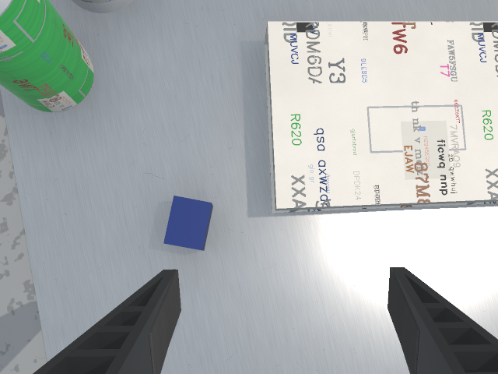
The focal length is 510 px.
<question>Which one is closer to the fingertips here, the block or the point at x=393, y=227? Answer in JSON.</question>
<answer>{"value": "block"}</answer>
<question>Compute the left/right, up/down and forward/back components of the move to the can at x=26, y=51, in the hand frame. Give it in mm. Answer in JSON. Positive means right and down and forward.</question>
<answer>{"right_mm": -129, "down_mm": -72, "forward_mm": 114}</answer>
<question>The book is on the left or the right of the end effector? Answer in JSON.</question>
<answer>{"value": "right"}</answer>
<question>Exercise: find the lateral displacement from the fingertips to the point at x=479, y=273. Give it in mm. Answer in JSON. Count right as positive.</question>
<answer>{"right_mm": 140}</answer>
